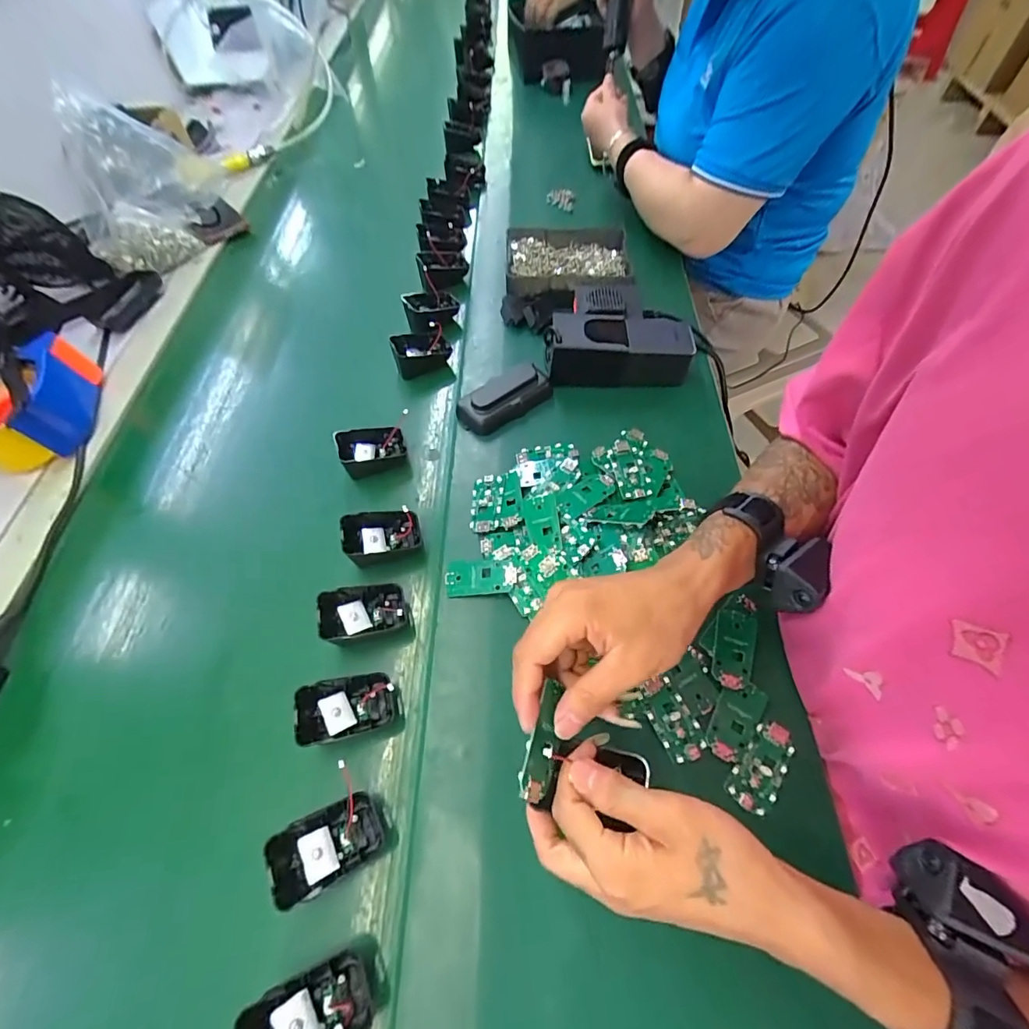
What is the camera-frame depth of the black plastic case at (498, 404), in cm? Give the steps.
Opposite edges: (461, 423), (546, 375)
True size across the line of sight: about 10.7 cm
Size in the image = sqrt((546 - 461)^2 + (423 - 375)^2) = 98 px
Focal length: about 480 px
Depth = focal length * true size / size in the image = 480 * 10.7 / 98 = 52.4 cm
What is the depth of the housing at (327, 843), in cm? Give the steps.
Opposite edges: (271, 880), (384, 807)
True size across the line of sight: about 9.0 cm
Size in the image = sqrt((384 - 271)^2 + (880 - 807)^2) = 135 px
Depth = focal length * true size / size in the image = 480 * 9.0 / 135 = 32.0 cm
